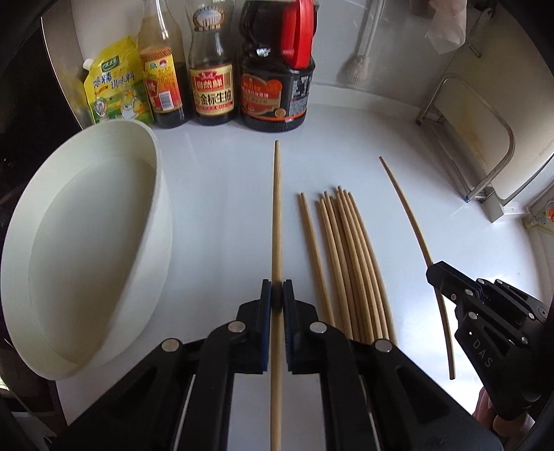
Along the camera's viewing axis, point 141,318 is 12.6 centimeters out.
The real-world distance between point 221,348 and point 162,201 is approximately 11.8 centimeters.
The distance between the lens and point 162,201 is 14.1 centimeters.
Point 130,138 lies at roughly 18.6 centimeters from the camera.
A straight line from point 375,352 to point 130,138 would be 28.5 centimeters long.
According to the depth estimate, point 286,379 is 15.2 centimeters from the camera.
